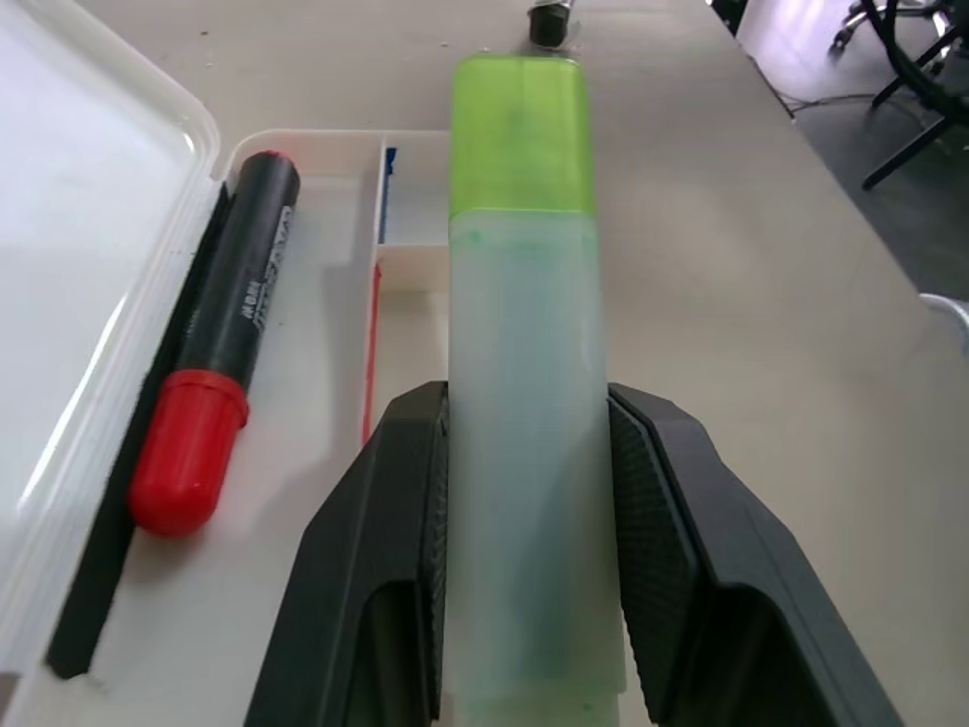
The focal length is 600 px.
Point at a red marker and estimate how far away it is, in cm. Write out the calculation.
Position in the image: (220, 356)
Endpoints: (185, 333), (257, 357)
Span in pixels = sqrt((257 - 185)^2 + (357 - 333)^2) = 76 px
Physical span ≈ 1.7 cm
Distance = focal length * physical span / span in pixels = 600 * 1.7 / 76 = 13.4 cm
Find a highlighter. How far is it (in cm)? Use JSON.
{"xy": [523, 379], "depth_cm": 8.7}
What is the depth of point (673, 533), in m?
0.06
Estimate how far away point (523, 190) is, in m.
0.10
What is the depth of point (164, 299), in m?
0.15
